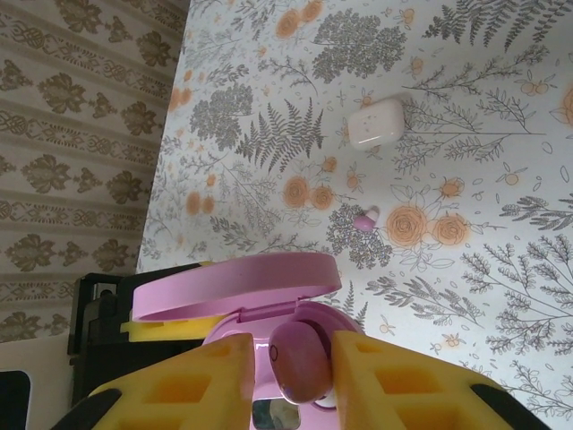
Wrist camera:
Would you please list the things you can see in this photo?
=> I can see yellow gripper fingers, an open pink case, a glossy pink rounded object, a small pink and white earbud, a white closed case, a surface with a floral print and a patterned beige background.
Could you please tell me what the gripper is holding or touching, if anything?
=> A glossy pink, earbud-like object
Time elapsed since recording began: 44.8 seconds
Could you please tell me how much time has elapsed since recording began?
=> 44.8 seconds have elapsed since recording began.
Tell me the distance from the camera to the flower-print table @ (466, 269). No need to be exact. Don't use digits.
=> thirty centimetres
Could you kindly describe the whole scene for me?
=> The view looks down on a white surface printed with grey plants and orange flowers, with a patterned beige area at the upper left. Yellow gripper fingers are at the bottom, around a glossy pink object beside an open pink case. A small pink and white item and a white closed case lie further away on the surface.
